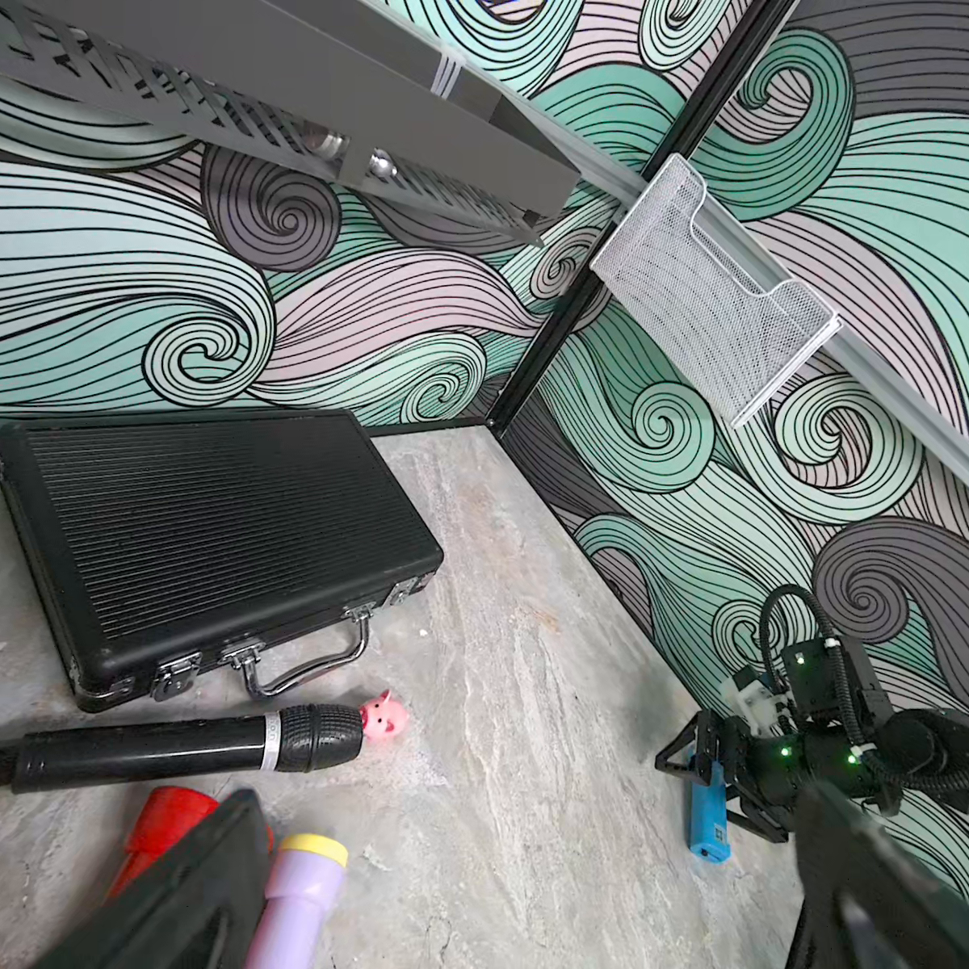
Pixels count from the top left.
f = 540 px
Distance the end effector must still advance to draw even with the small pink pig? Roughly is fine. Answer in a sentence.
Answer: Along where the gripper points, the separation between its tips and the small pink pig is 25 cm.
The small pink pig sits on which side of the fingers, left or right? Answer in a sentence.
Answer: Relative to my fingers, the small pink pig is on my left.
